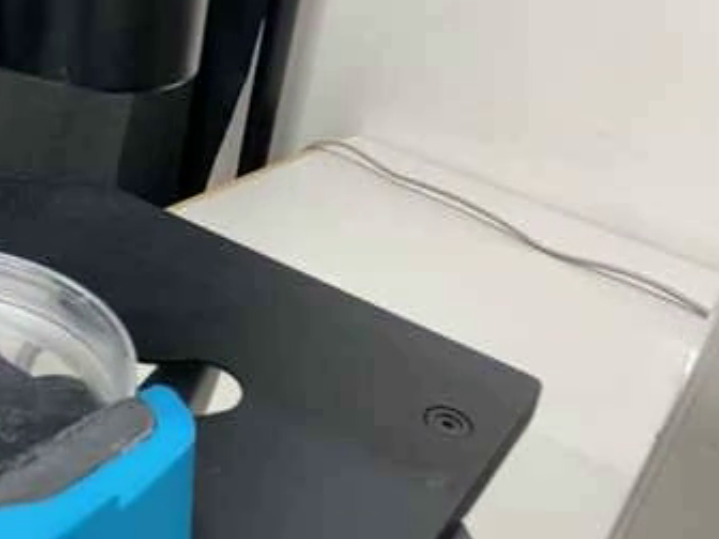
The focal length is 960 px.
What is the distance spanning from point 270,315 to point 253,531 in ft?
0.291

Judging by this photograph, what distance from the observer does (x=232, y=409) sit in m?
0.231

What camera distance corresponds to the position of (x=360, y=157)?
0.947 m

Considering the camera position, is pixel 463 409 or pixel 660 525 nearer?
pixel 660 525

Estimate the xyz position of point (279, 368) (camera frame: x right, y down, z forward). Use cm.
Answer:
(-2.1, 2.6, 25.1)

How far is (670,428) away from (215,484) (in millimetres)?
98

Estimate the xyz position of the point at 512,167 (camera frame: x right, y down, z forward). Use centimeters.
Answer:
(13.8, -9.2, 91.1)

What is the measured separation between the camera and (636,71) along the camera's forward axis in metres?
0.831

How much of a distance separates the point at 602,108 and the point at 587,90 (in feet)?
0.063

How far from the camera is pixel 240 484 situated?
0.207 m

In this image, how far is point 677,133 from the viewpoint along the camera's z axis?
32.83 inches

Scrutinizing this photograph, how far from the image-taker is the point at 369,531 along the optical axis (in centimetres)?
20.3

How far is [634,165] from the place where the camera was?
0.858 metres

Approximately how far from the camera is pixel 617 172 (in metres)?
0.866

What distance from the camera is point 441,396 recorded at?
255mm

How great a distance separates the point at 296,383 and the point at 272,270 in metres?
0.059

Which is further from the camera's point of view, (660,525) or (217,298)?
(217,298)

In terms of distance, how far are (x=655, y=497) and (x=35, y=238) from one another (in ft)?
0.664

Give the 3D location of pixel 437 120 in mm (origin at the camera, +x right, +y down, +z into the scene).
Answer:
(72, -140, 930)

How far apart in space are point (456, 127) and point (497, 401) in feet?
2.253
